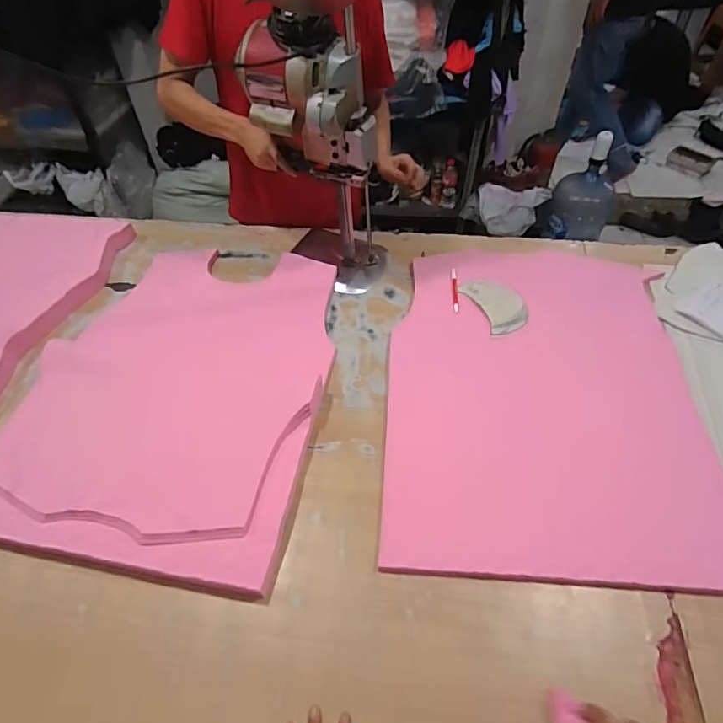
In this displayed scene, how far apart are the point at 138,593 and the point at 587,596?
65.7cm

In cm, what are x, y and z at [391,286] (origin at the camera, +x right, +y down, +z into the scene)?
(6.9, -17.5, 113.5)

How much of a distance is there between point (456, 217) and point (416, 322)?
136.3 cm

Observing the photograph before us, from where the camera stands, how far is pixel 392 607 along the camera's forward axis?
70.5cm

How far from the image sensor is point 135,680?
657 millimetres

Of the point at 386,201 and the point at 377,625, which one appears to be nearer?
the point at 377,625

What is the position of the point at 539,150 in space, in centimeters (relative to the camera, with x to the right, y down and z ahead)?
(85.5, -101.5, 233.3)

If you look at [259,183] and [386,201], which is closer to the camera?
[259,183]

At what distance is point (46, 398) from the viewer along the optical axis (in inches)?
34.63

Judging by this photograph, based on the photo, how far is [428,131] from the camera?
211.0 cm

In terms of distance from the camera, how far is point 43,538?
740 mm

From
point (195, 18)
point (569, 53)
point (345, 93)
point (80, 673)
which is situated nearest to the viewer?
point (80, 673)

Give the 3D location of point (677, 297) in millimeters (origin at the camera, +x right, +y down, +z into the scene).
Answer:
(712, -143, 1093)

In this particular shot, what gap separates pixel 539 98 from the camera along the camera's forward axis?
2152 mm

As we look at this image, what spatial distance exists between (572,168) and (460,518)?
2.326 m

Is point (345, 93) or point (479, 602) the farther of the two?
point (345, 93)

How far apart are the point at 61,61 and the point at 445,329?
178.6 cm

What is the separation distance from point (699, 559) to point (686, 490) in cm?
10.5

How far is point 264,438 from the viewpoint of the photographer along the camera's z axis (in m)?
0.851

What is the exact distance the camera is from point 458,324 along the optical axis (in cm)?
103.0

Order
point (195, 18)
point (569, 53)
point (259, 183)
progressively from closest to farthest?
point (195, 18), point (259, 183), point (569, 53)

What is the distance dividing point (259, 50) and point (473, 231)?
1608 mm

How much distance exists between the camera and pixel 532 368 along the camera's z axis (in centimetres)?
95.2
